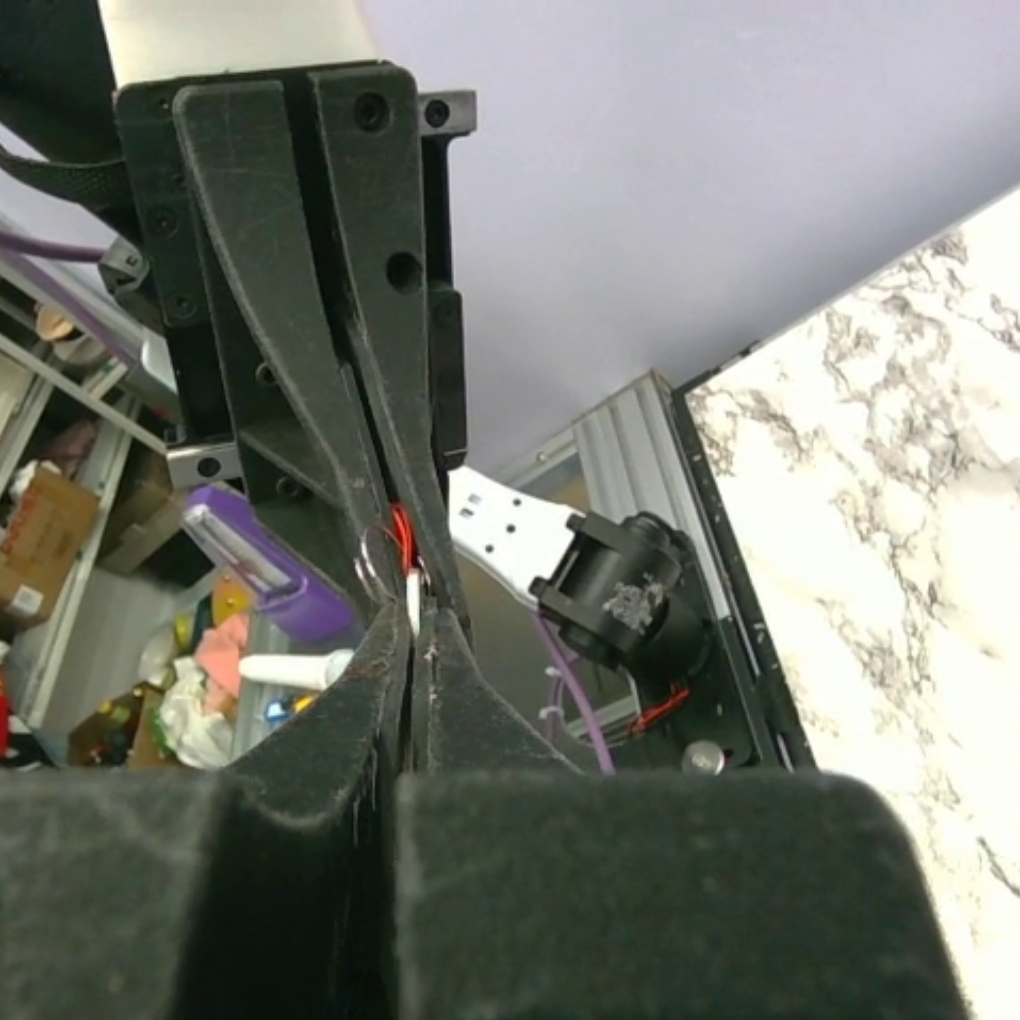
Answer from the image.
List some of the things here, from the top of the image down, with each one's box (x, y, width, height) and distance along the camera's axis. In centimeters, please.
pink cloth: [194, 613, 55, 98], 206.5 cm
white bottle: [238, 649, 115, 43], 83.4 cm
white plastic bag: [158, 660, 76, 111], 196.1 cm
cardboard box: [68, 690, 75, 77], 218.8 cm

